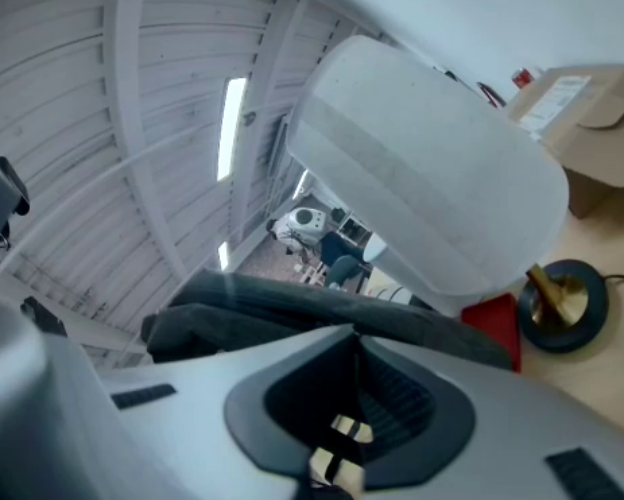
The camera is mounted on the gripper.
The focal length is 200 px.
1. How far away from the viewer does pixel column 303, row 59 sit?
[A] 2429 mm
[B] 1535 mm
A
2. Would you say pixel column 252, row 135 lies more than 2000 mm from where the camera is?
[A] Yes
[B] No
A
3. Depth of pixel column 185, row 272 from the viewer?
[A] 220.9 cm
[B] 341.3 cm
B
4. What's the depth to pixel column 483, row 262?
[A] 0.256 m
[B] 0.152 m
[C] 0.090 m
C
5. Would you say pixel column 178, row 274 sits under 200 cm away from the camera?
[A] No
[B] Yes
A
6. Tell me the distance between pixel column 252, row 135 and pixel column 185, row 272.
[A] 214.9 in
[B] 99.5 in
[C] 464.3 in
B
